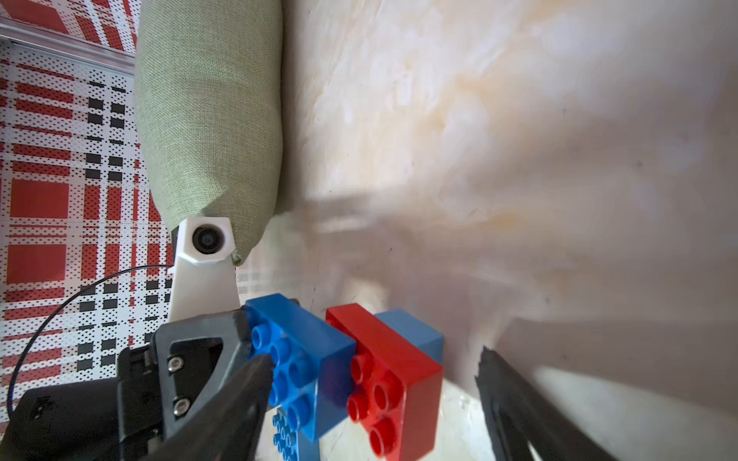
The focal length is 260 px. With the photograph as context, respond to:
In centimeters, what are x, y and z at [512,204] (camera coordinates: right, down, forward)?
(5.4, -0.8, 9.9)

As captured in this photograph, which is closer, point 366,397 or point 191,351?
point 366,397

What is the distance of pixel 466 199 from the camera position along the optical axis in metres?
0.116

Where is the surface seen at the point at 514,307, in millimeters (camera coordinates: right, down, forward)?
(54, 29, 99)

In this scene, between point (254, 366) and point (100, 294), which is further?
point (100, 294)

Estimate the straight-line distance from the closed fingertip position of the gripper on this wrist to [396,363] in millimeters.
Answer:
10

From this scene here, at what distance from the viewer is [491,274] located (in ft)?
0.349

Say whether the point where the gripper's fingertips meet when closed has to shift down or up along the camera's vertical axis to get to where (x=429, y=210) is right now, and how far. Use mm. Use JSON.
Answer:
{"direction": "up", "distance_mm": 58}

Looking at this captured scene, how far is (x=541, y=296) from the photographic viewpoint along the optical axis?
9.1 centimetres

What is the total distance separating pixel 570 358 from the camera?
0.274 ft

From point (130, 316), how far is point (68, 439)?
0.552 metres

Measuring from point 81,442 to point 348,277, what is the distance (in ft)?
0.619

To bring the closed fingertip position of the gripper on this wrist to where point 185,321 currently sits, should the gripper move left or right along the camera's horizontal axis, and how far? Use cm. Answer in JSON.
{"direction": "left", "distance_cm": 10.9}

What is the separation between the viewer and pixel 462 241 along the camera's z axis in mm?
117

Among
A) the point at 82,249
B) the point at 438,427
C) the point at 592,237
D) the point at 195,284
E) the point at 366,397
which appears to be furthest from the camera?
the point at 82,249

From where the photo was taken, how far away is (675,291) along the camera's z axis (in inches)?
2.60

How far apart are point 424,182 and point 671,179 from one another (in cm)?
8.6

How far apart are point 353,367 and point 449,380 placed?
51 millimetres

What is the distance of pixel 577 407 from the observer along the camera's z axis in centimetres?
8.2

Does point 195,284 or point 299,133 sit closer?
point 195,284

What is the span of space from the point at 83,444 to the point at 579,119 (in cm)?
30.3

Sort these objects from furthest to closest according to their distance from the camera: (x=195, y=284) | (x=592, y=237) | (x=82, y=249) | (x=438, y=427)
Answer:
(x=82, y=249)
(x=195, y=284)
(x=438, y=427)
(x=592, y=237)

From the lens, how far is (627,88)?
0.074 meters

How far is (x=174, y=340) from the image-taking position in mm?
150

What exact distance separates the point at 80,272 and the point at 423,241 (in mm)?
746

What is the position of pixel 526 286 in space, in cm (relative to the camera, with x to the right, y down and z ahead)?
(5.7, 2.1, 9.5)

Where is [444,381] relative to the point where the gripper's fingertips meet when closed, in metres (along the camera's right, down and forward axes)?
(0.034, 0.018, 0.029)
